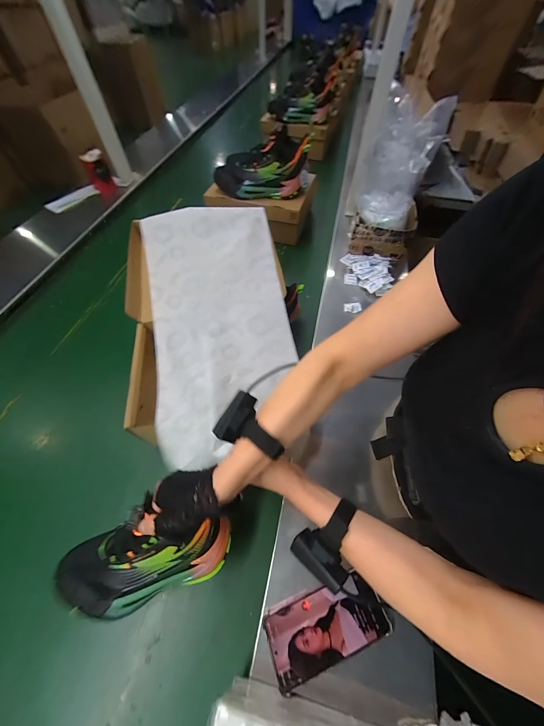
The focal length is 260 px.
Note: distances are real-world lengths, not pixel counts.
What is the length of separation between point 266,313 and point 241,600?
1.596 ft

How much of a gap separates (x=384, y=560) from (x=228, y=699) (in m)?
0.241

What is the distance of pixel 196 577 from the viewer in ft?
1.136

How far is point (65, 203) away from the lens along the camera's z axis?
0.891 meters

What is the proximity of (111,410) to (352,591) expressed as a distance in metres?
0.858

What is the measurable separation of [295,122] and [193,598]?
5.252ft

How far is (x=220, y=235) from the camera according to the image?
0.563 meters

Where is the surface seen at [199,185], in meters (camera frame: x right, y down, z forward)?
(-0.353, -0.864, 1.245)

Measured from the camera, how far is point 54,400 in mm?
757

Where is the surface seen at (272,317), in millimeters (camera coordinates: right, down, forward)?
(1, -91, 515)

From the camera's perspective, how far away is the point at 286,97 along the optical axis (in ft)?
3.588

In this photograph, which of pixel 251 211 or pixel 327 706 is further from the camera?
pixel 251 211

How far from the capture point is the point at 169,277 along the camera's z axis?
1.803ft

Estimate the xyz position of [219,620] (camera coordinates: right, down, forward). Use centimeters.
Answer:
(-8.0, 38.7, 38.5)

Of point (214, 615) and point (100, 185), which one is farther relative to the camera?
point (100, 185)

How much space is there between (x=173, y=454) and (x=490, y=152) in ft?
5.019

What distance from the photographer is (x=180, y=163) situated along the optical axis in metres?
1.115

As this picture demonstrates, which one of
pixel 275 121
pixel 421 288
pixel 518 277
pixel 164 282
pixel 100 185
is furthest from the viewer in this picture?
pixel 275 121

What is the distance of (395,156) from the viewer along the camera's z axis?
0.770 m

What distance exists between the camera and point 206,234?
563 millimetres

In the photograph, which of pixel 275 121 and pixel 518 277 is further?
pixel 275 121

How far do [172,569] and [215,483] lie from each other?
0.151 meters

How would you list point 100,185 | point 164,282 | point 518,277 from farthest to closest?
1. point 100,185
2. point 164,282
3. point 518,277
